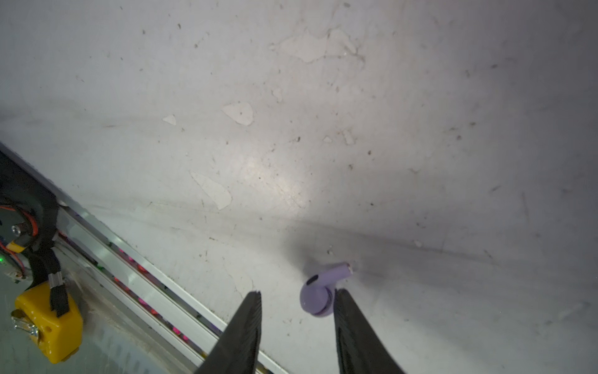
In terms of horizontal position, does the gripper sit left of the yellow block seen at (48, 326)? Answer in JSON. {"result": false}
Is the gripper on the left-hand side of the lilac earbud? Answer in JSON. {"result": true}
Should the gripper go up or down in the frame to approach the yellow block seen at (48, 326)? Answer in JSON. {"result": "down"}
Which way does the yellow block seen at (48, 326) need to move relative to the camera to reach the lilac earbud, farther or closer? Answer in JSON. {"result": "closer"}
